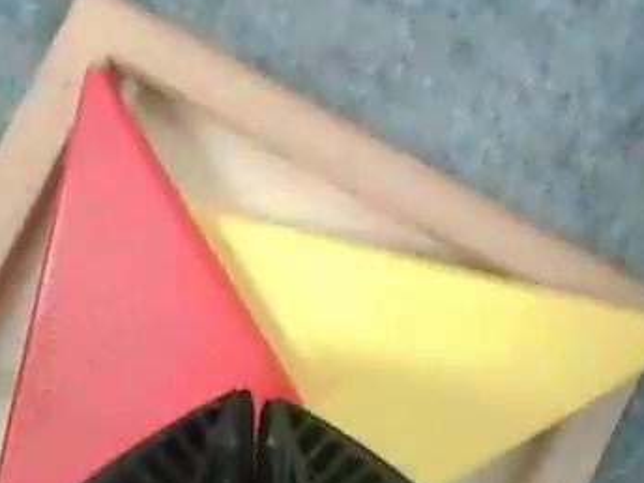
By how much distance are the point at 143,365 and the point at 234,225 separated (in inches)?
1.22

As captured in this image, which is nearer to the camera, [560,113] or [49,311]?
[49,311]

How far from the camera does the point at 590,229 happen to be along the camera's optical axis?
6.91 inches

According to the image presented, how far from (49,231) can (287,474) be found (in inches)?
3.07

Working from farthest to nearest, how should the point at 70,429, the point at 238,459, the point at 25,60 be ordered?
the point at 25,60, the point at 70,429, the point at 238,459

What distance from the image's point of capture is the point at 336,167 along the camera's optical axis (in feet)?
0.543

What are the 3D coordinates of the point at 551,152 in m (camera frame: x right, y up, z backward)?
(0.046, 0.018, -0.175)

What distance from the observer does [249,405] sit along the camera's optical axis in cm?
12.4

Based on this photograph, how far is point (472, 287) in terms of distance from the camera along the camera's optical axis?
6.32 inches

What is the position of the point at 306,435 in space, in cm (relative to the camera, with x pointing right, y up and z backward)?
(-0.2, -2.7, -11.7)

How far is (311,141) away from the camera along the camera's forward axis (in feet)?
0.542

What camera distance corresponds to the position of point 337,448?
0.375 feet

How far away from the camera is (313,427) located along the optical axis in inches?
4.62

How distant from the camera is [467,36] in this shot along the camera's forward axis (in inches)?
6.85

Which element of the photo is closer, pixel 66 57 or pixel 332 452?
pixel 332 452

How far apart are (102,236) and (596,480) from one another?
10.9cm

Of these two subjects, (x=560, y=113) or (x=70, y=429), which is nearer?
(x=70, y=429)

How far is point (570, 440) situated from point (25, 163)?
117 millimetres

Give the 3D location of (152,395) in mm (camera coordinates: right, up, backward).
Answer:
(-31, -28, -151)

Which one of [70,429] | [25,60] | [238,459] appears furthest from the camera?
[25,60]

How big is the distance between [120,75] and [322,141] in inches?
1.64

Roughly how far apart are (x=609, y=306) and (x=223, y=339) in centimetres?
7.4

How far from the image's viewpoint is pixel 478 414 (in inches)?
6.32
